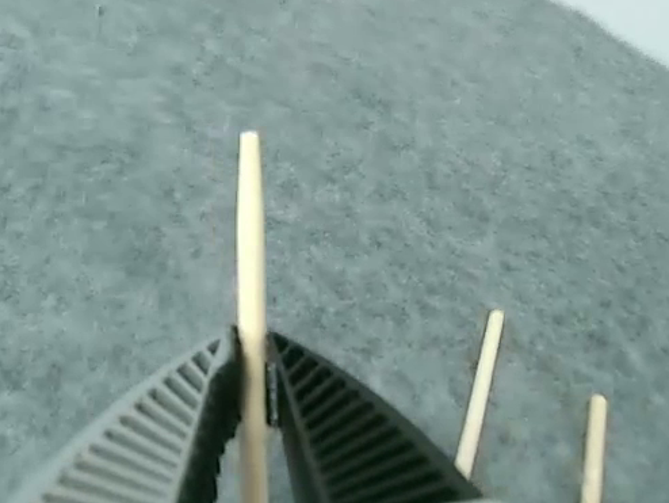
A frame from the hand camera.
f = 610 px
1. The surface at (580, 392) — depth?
About 9.3 in
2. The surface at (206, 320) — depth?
About 8.1 in
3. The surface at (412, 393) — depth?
About 8.5 in
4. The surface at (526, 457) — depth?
About 8.4 in
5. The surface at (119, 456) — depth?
About 3.5 in
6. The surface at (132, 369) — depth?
About 7.4 in
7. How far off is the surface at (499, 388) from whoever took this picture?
About 8.9 in
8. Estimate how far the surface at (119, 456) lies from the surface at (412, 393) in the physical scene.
About 5.6 in
